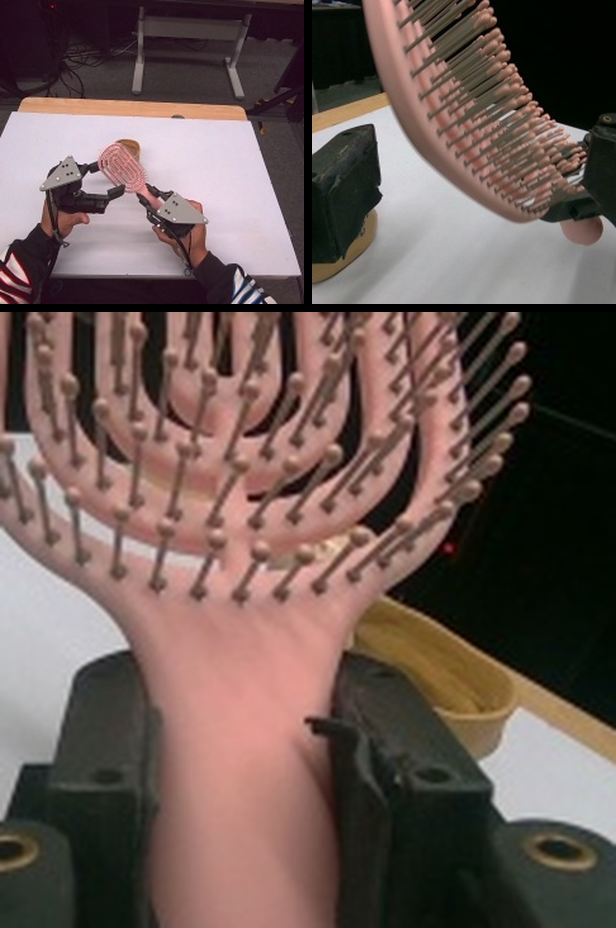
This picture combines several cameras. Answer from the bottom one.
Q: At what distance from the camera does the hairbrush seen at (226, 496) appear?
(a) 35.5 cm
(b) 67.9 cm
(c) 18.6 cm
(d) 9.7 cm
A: d
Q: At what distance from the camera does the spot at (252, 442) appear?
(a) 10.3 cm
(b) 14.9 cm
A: a
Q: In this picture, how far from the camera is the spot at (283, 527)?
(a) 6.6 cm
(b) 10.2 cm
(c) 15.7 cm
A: b
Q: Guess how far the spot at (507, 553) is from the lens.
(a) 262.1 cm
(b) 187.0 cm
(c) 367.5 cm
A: b
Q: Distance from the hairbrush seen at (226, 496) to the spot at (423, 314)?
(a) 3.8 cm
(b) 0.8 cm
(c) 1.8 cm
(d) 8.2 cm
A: a
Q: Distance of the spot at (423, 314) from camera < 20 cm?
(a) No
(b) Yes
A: b
